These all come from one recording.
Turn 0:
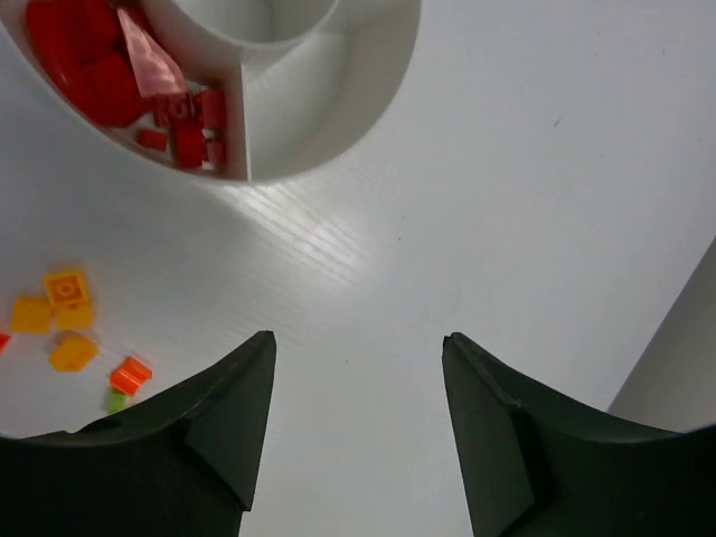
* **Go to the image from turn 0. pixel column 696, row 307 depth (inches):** 20
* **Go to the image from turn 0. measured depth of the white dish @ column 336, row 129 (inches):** 8
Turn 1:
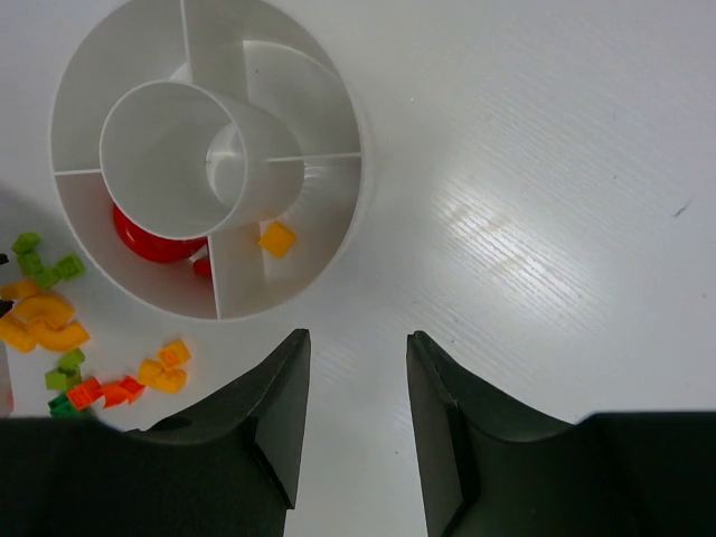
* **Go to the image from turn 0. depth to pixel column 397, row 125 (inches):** 11
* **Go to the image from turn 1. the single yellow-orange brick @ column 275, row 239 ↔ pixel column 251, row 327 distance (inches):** 3
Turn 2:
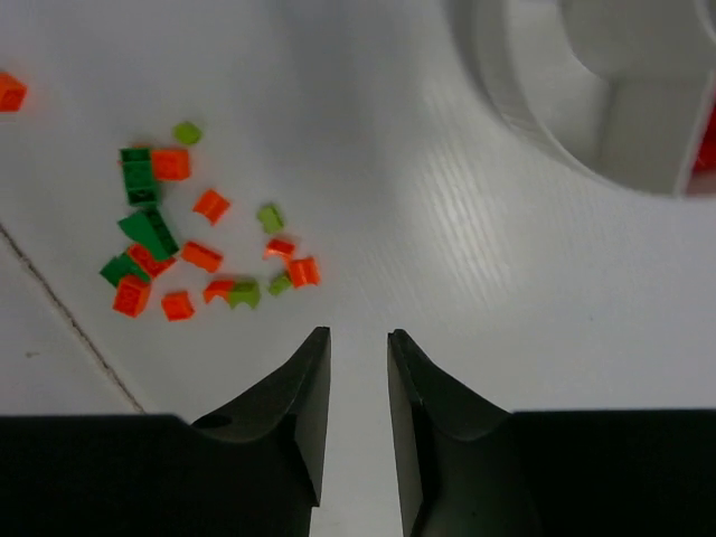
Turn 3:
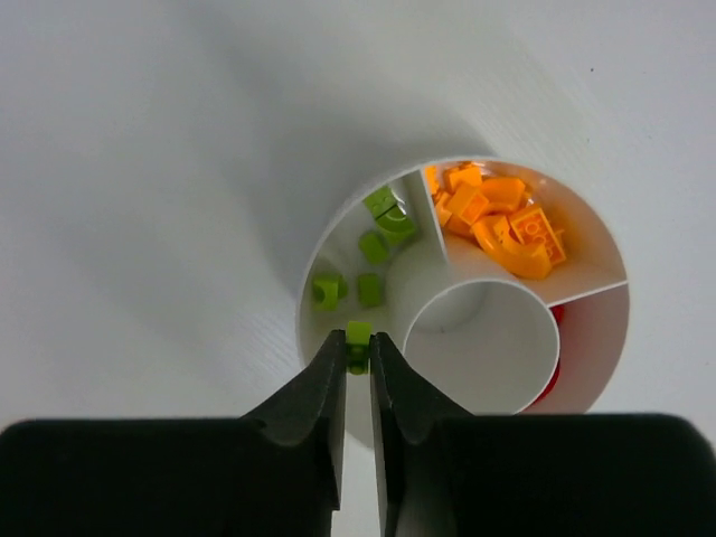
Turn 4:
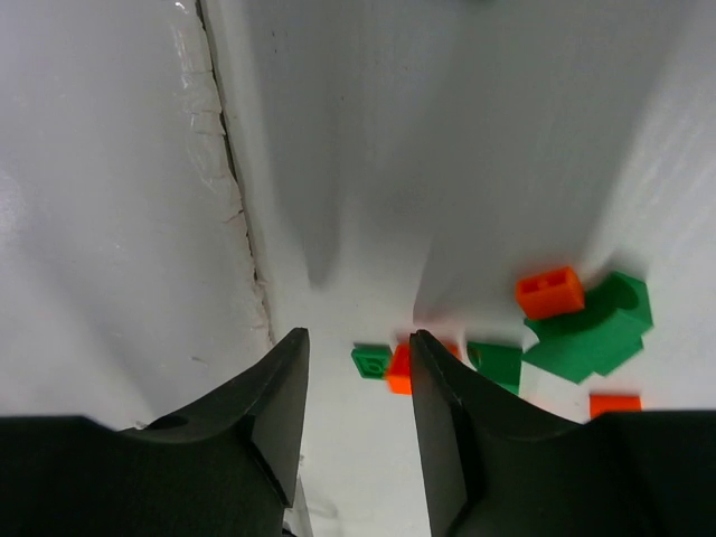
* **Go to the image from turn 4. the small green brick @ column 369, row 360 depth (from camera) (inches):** 7
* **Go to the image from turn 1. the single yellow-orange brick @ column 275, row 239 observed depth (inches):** 10
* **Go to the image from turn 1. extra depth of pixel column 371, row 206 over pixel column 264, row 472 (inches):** 8
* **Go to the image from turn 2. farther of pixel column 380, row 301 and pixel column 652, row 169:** pixel column 380, row 301
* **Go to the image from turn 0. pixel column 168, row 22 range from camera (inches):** 6
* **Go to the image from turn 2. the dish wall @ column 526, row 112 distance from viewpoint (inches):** 7
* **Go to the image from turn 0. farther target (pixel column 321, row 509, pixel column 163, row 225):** pixel column 321, row 509
